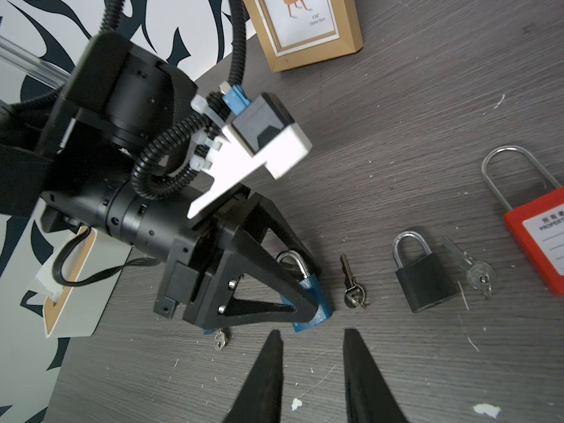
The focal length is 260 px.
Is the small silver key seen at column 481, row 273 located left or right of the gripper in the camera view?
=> right
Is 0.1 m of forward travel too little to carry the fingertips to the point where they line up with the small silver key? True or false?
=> false
